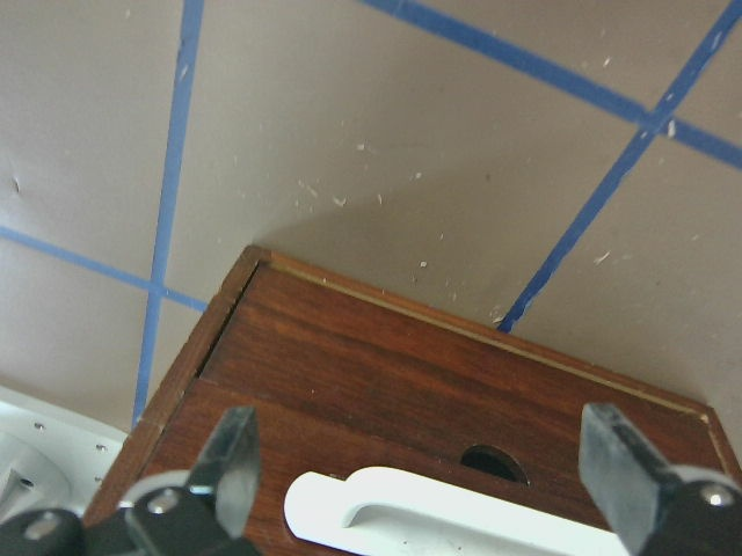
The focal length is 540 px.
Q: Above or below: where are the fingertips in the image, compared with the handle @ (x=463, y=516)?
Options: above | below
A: above
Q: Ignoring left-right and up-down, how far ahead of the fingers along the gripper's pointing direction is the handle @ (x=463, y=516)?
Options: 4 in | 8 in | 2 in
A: 2 in
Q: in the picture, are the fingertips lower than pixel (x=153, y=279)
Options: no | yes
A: yes
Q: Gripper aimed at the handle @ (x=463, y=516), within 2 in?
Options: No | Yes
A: No
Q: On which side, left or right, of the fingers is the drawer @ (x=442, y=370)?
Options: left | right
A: right
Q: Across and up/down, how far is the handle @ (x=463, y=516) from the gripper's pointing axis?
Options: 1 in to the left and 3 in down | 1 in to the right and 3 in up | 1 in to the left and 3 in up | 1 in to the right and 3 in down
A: 1 in to the right and 3 in down
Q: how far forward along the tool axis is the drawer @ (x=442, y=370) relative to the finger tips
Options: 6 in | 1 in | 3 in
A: 6 in
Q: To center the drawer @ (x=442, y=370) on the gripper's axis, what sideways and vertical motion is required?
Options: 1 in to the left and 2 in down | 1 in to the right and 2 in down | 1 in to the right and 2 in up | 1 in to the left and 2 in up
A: 1 in to the right and 2 in down
